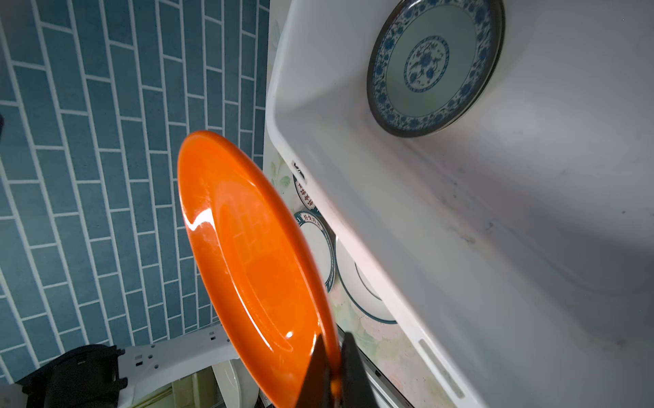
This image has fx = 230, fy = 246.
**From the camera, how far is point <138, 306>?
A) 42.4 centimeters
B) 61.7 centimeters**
B)

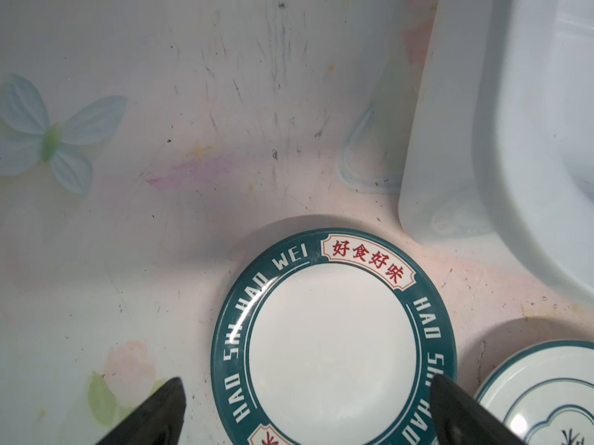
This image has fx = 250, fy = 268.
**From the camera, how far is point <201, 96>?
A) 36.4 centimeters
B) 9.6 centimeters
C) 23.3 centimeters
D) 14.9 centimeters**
C)

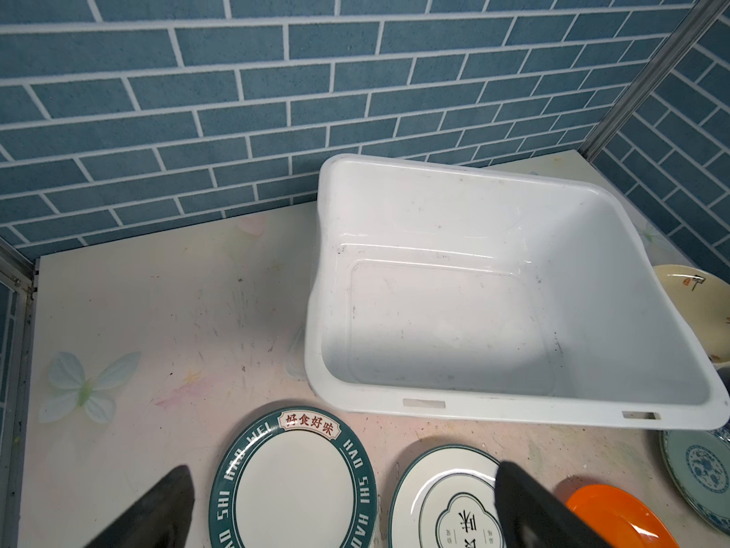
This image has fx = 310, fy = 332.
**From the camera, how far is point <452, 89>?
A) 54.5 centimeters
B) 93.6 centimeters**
A)

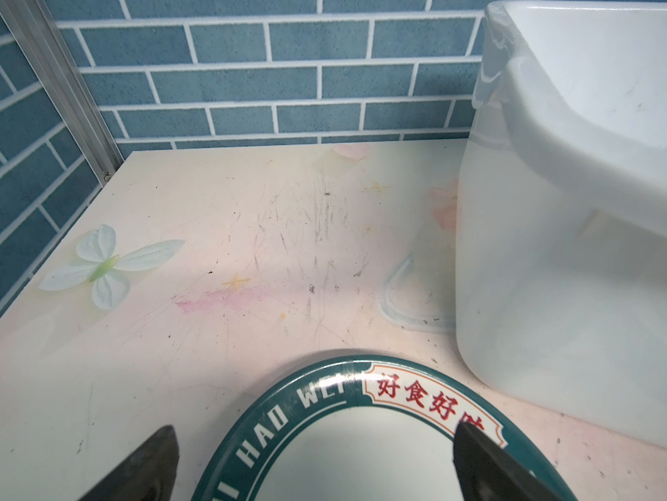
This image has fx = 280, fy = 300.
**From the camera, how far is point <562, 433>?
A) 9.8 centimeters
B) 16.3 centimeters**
B)

